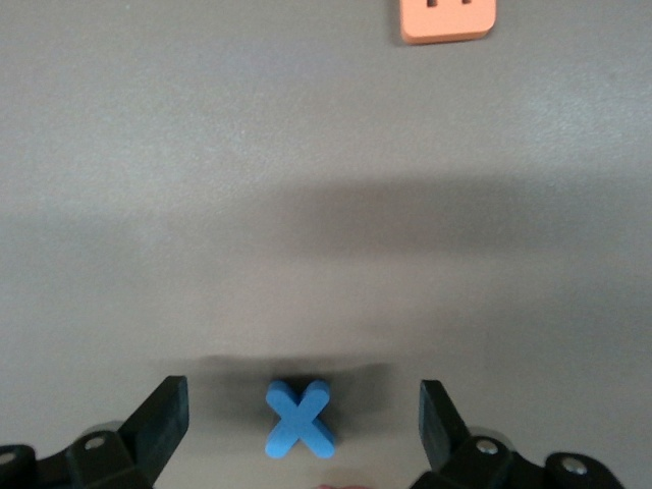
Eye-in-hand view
Prompt: The small chunky blue X-shaped letter is the target. How far do I shift sideways and vertically to align?
Response: 2 mm to the left / 9 mm down

